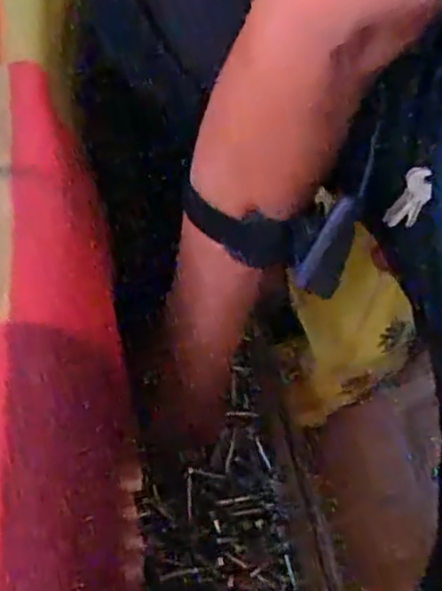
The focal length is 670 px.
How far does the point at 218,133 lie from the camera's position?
40.5 cm

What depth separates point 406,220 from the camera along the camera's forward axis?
0.47 meters

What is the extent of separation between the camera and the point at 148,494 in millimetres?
610

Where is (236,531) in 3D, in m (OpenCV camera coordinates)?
(0.014, 0.216, 0.608)

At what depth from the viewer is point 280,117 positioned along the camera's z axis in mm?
398

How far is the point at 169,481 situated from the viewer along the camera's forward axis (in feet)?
2.03

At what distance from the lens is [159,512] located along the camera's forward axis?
0.60m

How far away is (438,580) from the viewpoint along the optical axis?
1.215 ft

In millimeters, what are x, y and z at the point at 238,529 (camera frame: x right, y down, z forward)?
(15, 214, 610)

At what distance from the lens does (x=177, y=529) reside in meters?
0.60

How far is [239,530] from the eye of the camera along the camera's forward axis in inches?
23.99
